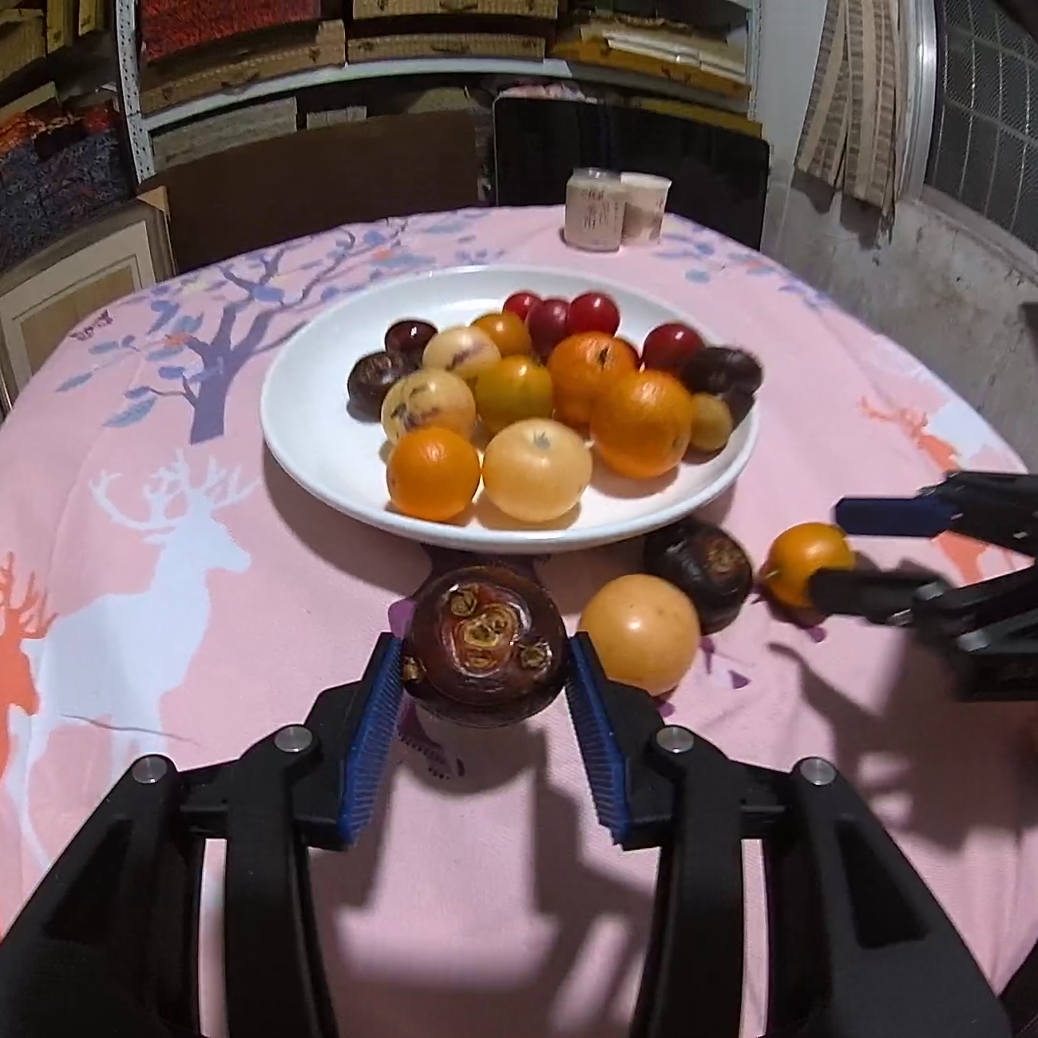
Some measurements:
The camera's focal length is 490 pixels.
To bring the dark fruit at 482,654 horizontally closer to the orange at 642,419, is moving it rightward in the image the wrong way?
No
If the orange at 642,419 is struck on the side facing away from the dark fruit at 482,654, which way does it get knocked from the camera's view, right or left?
Left
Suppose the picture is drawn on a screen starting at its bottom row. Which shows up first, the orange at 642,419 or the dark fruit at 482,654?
The dark fruit
